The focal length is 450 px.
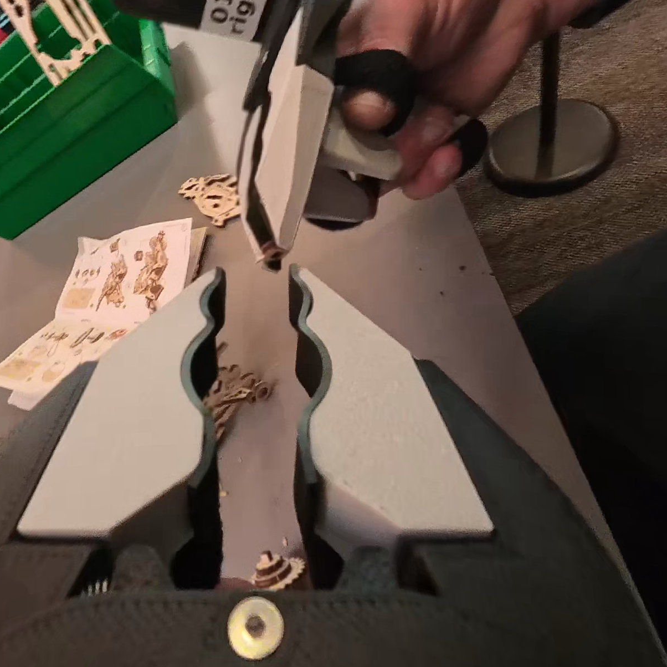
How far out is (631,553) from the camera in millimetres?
212

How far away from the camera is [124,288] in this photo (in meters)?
0.365

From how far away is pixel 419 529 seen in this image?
0.220ft

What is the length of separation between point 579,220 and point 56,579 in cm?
109.1

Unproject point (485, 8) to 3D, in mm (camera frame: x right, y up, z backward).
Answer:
(64, 147, -211)

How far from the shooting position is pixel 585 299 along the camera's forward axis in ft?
0.960

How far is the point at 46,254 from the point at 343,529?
509 millimetres

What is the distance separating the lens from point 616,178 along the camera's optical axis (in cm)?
98.9

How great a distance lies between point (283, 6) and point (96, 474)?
0.208 metres

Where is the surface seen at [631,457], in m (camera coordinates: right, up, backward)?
(0.127, -0.054, -0.229)

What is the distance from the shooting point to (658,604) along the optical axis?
20.2 centimetres

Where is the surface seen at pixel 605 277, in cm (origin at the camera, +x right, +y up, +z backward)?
(15.3, 3.5, -29.5)

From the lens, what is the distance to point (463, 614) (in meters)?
0.055

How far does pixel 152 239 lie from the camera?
358mm

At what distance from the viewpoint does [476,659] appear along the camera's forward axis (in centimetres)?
5.1
